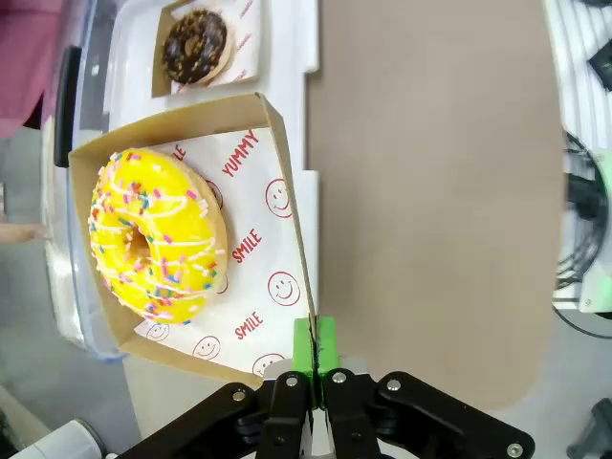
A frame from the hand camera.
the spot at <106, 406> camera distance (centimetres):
192.3
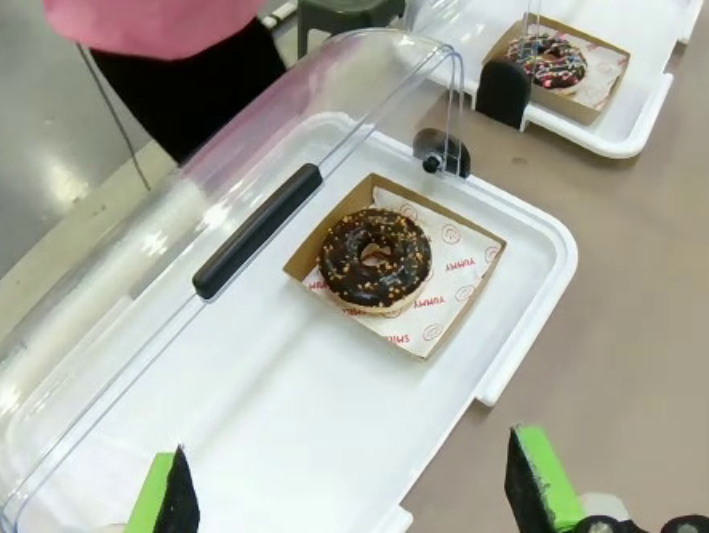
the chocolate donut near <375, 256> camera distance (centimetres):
48.1
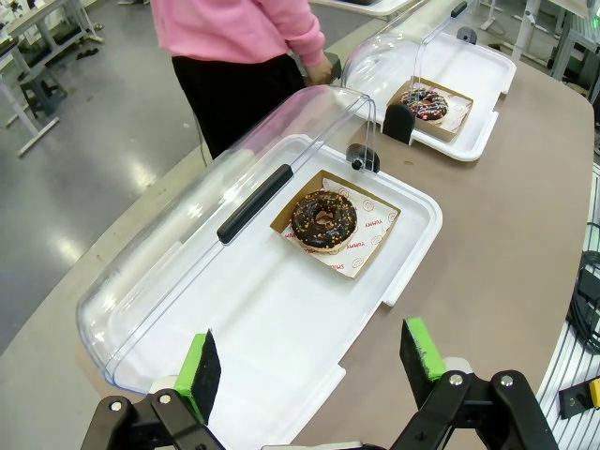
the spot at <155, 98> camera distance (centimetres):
232.5
